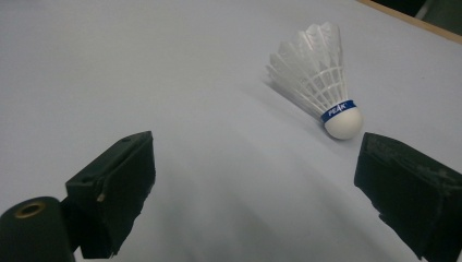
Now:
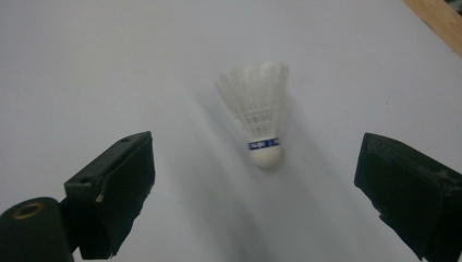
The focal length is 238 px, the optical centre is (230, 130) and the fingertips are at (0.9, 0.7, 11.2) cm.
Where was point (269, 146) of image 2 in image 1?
[350, 108]
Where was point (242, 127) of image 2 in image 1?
[308, 101]
